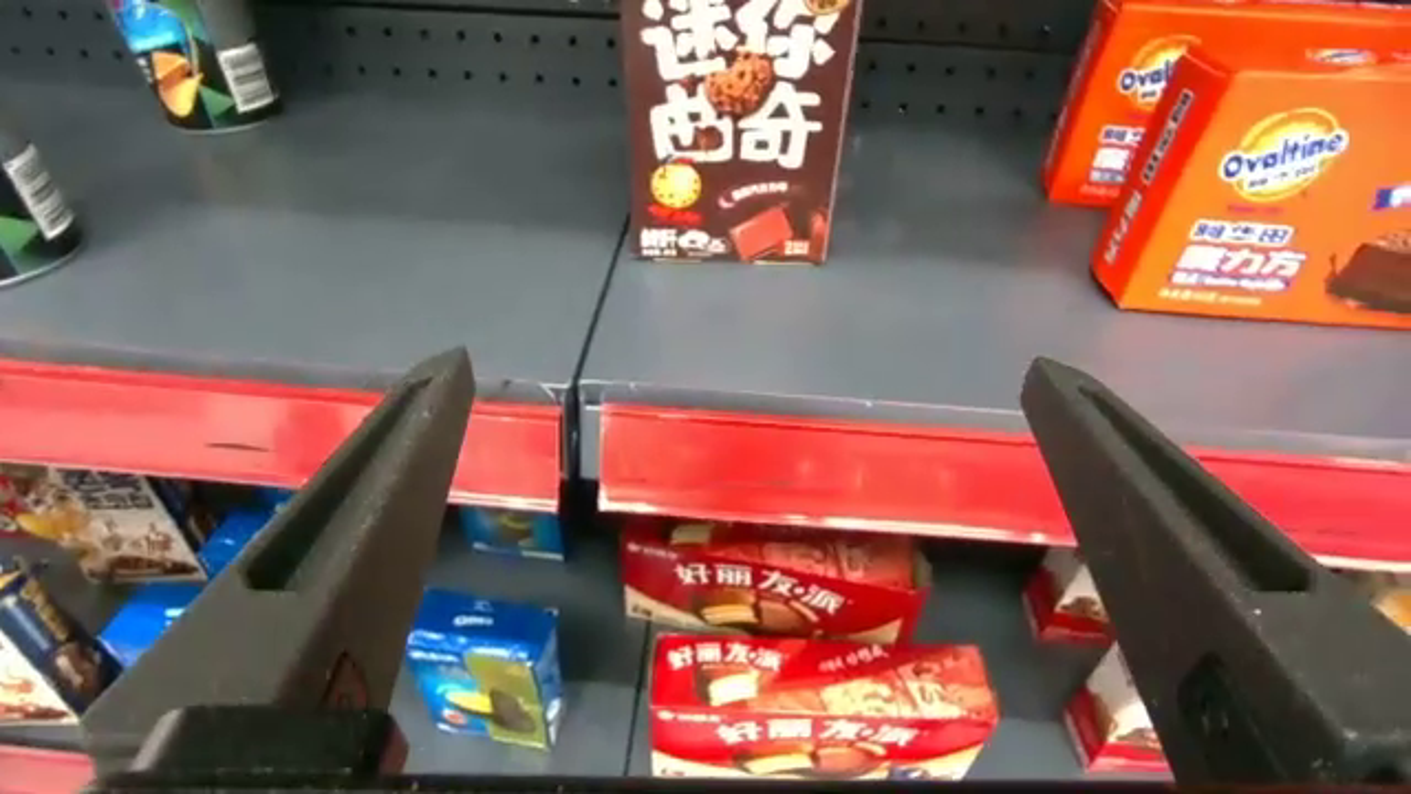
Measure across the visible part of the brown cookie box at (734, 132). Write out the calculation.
Physical size ≈ 8.2 cm
Opposite edges: (633, 132), (843, 132)
Size in pixels = 843 - 633 = 210 px
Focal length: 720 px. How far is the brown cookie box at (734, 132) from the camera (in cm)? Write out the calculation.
Depth = focal length × physical size / size in pixels = 720 × 8.2 / 210 = 28.1 cm
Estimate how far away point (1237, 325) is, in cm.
29.2
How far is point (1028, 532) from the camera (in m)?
0.253
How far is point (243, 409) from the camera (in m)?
0.258
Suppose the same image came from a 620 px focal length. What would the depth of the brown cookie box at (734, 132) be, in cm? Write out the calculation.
Depth = focal length × physical size / size in pixels = 620 × 8.2 / 210 = 24.2 cm
